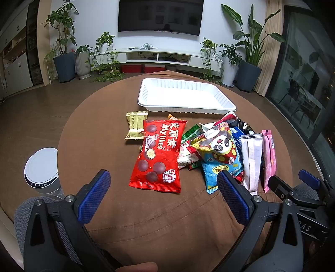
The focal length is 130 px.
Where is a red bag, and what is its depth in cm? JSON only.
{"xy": [158, 154], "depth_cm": 22.1}
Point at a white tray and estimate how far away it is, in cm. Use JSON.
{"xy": [184, 96], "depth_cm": 48.6}
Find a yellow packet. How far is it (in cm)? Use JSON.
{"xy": [136, 127], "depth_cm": 30.4}
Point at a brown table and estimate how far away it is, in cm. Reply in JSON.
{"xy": [94, 134], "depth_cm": 29.6}
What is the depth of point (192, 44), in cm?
179.1
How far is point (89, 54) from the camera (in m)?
1.587
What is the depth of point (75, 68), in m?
1.780
